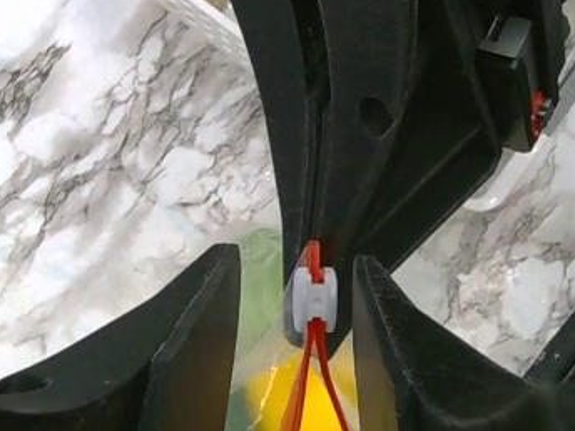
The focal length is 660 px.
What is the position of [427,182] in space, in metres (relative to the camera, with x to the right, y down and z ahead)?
(0.039, -0.009, 0.181)

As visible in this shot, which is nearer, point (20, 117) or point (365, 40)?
point (365, 40)

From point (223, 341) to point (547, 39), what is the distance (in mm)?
102

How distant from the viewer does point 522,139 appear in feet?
0.59

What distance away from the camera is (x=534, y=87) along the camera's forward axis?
0.539 ft

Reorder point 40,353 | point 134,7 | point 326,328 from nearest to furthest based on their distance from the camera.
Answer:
point 326,328 < point 40,353 < point 134,7

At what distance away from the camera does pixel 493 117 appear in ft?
0.57

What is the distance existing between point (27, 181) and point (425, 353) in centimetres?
39.5

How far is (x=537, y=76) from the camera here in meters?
0.16

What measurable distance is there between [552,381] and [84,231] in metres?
0.32

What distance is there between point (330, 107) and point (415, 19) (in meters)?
0.04

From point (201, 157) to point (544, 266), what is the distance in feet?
0.80

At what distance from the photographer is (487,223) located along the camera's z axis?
44.2cm

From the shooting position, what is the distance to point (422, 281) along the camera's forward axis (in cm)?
43.5

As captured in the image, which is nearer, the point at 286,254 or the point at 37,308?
the point at 286,254

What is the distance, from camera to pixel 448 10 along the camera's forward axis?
12.7cm

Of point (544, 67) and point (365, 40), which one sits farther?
point (544, 67)

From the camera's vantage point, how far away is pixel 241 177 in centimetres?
43.9

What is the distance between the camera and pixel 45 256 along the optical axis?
0.43 meters

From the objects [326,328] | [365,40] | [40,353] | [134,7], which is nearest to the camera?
[365,40]

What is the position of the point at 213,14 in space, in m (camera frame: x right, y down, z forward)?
(-0.042, -0.114, 0.366)

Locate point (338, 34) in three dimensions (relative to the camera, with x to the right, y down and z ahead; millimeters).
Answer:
(10, -37, 130)

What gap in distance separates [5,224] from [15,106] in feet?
0.26
